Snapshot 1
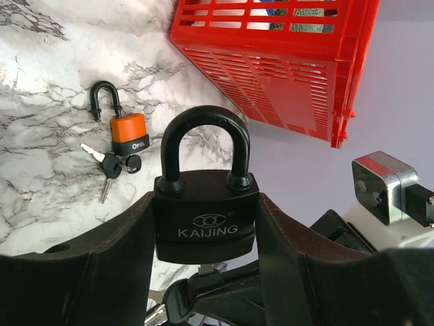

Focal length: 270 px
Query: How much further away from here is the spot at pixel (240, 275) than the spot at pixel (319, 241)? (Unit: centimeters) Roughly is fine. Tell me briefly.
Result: by 11 centimeters
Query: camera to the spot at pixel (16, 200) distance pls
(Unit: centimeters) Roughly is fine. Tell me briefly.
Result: That's 23 centimeters.
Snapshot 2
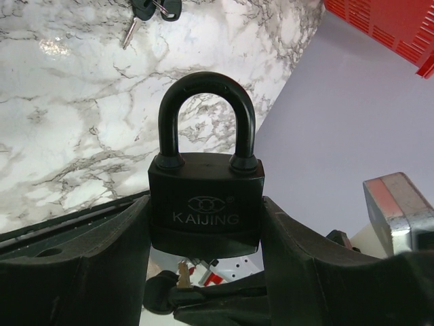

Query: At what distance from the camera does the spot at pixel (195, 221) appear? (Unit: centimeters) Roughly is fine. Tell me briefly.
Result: Around 12 centimeters.
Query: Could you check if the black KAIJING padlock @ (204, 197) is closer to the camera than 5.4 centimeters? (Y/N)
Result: N
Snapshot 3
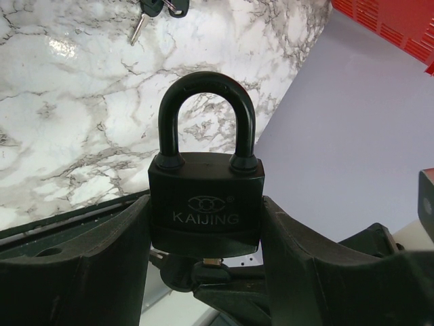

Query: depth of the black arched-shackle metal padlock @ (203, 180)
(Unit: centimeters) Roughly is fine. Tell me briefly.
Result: That's 11 centimeters.
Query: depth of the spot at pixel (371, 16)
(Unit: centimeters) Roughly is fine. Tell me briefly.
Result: Its depth is about 44 centimeters.
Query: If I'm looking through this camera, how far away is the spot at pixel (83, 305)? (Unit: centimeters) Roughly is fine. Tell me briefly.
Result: It's about 7 centimeters away.
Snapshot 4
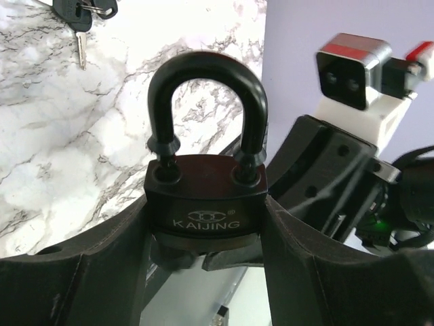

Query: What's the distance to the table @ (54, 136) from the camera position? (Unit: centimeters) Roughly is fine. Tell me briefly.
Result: Estimated at 23 centimeters.
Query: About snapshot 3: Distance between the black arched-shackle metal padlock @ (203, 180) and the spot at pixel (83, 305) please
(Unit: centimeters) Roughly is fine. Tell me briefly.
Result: Around 6 centimeters, point to point.
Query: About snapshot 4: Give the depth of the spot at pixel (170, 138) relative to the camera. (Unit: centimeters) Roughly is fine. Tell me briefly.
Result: I'd estimate 10 centimeters.
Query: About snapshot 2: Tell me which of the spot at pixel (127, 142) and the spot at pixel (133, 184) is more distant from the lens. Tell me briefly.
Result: The spot at pixel (133, 184), I'd say.
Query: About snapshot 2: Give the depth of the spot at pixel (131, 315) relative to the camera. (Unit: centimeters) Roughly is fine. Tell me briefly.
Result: The spot at pixel (131, 315) sits about 10 centimeters away.
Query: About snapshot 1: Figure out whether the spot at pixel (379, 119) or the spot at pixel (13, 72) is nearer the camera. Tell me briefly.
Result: The spot at pixel (13, 72), it seems.
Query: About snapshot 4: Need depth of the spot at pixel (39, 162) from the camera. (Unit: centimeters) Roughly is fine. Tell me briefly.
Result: Estimated at 23 centimeters.
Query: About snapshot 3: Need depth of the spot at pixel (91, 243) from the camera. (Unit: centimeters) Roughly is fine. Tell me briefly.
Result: 8 centimeters.
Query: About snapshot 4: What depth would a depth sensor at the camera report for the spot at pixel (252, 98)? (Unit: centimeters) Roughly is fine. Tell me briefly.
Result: That's 8 centimeters.
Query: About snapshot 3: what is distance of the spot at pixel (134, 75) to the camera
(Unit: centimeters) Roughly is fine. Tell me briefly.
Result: Its depth is about 28 centimeters.
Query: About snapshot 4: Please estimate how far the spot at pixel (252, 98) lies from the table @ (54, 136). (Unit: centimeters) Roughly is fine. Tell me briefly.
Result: 22 centimeters or so.
